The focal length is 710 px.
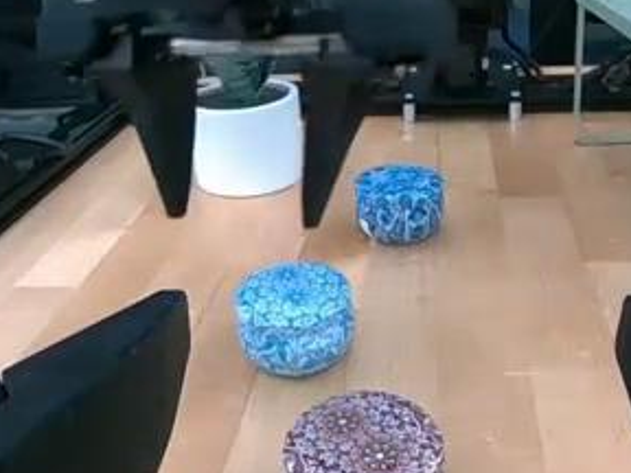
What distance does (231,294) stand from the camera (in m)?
0.458

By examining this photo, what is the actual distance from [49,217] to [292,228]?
20.6 centimetres

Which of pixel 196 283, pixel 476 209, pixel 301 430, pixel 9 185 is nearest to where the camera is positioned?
pixel 301 430

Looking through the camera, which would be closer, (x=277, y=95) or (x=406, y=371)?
(x=406, y=371)

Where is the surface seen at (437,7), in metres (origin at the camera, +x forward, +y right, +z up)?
(0.263, 0.046, 0.086)

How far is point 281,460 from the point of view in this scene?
12.91 inches

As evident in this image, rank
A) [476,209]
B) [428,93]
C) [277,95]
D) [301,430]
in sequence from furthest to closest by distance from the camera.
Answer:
[428,93], [277,95], [476,209], [301,430]

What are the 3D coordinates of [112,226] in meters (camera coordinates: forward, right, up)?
(0.556, -0.157, 0.008)

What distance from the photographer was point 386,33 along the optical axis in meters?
0.274

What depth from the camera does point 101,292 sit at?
46.9 cm

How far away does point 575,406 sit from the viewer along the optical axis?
343 mm

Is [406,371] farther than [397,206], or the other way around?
[397,206]

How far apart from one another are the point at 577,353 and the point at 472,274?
95mm

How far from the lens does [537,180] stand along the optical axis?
1.890 feet

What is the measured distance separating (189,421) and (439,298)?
0.550 ft

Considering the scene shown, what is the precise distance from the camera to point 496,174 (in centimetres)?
59.6

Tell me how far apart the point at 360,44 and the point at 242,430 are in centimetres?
19.0

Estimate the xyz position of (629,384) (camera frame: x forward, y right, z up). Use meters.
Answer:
(0.103, 0.046, -0.022)

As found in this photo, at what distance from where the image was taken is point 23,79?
11.504ft

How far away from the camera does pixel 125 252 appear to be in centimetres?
51.7

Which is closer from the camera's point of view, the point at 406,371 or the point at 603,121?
the point at 406,371

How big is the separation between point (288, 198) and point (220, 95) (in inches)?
4.35

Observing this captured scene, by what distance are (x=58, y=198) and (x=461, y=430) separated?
1.374 ft
